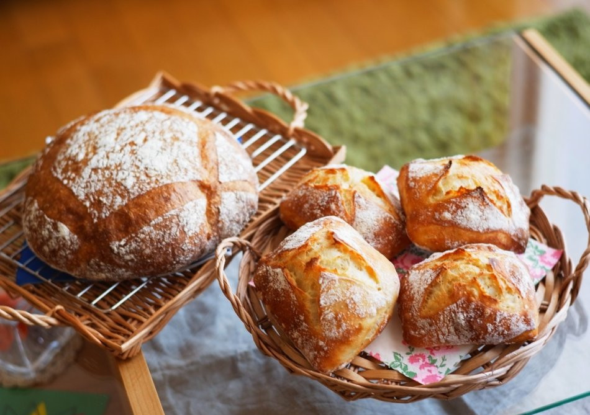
The real width of the round rustic bread loaf at (136, 193) is roughly 20.9 centimeters.
Ranking the round rustic bread loaf at (136, 193) and the basket handle at (274, 90) by depth, the farther comes out as the basket handle.
The estimated length of the basket handle at (274, 90) is 10.1 centimeters.
